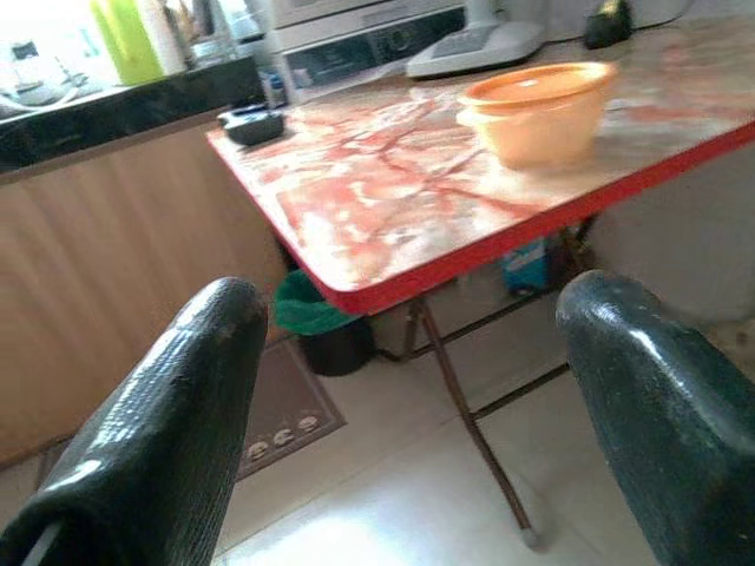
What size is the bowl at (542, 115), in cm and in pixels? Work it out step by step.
True span ≈ 11.1 cm
Endpoints: (460, 123), (602, 110)
Apparent span = √((602 - 460)² + (123 - 110)²) = 143 px
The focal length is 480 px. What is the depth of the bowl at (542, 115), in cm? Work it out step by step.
Depth = focal length × true span / apparent span = 480 × 11.1 / 143 = 37.3 cm
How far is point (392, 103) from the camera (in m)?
0.786
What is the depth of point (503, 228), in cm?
31.9
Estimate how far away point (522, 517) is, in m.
0.820
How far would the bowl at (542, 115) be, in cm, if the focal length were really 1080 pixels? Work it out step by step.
Depth = focal length × true span / apparent span = 1080 × 11.1 / 143 = 83.8 cm
